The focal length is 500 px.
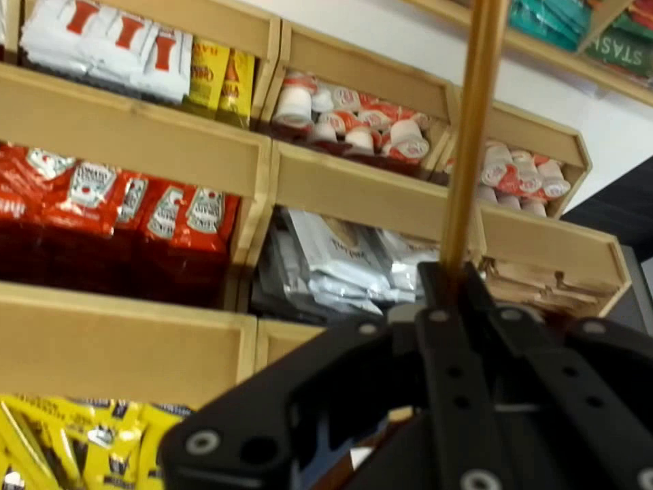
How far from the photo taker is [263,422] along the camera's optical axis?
90 mm

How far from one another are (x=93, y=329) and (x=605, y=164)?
555mm

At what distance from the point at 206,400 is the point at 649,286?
2621mm

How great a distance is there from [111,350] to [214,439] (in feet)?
0.581

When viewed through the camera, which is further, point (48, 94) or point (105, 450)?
point (48, 94)

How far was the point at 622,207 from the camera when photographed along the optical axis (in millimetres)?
2187

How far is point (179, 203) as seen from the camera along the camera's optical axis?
0.343m

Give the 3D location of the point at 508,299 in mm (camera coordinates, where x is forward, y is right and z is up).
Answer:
(429, 159, -48)

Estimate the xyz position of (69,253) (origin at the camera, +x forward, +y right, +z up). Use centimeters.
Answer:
(32.8, -16.4, -0.5)

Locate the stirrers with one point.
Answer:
[476,129]

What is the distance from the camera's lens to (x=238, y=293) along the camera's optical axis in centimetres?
34.4

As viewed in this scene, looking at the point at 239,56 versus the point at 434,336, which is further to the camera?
the point at 239,56

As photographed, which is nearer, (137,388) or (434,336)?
(434,336)

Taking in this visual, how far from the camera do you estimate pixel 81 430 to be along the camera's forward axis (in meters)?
0.260

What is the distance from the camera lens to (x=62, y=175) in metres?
0.312

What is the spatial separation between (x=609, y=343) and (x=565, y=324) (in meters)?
0.395

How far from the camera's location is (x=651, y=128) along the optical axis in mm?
510

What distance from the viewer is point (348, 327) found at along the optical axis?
120 mm
